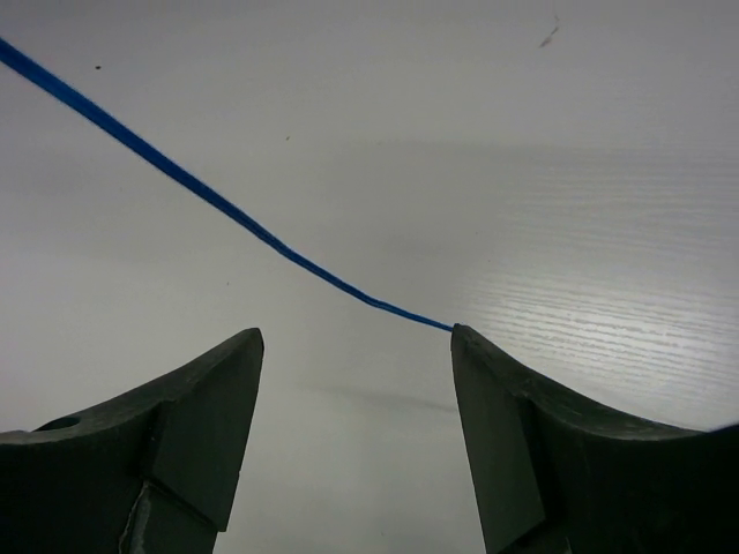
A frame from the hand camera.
1. What depth would a depth sensor at the camera report for pixel (616, 382)? Roughly is fine.
8 inches
2. I'm trying to figure out if pixel (311, 126) or pixel (621, 159) is closer to the camera. Which?
pixel (621, 159)
3. In this picture, how far from the camera is pixel (199, 267)? Roughly is fine.
12 inches
4. Give the depth of pixel (345, 307) relative to the camera. Roughly is fine.
10 inches
5. Tell me how far into the scene pixel (584, 289) sits, measured from the camera. Roughly is fine.
9 inches
6. Pixel (428, 211) is how far from the camera? Roughly is fine.
11 inches
7. How far apart are pixel (428, 211) and pixel (621, 159) in real space, point to point? Roughly is fine.
4 inches
8. Distance between pixel (311, 126) and pixel (199, 267) please
Roughly is fine.
5 inches
